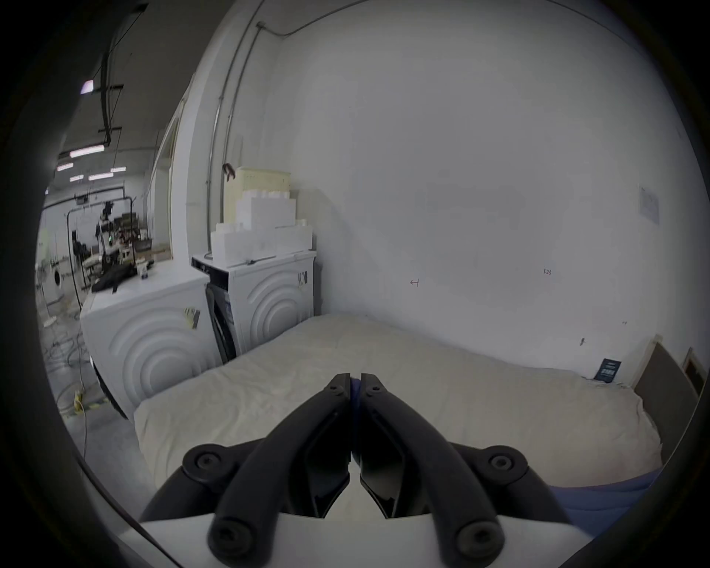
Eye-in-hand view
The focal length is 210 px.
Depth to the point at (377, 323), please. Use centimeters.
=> 114.5 cm
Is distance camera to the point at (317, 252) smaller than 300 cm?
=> yep
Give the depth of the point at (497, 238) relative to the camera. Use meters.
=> 0.787 m
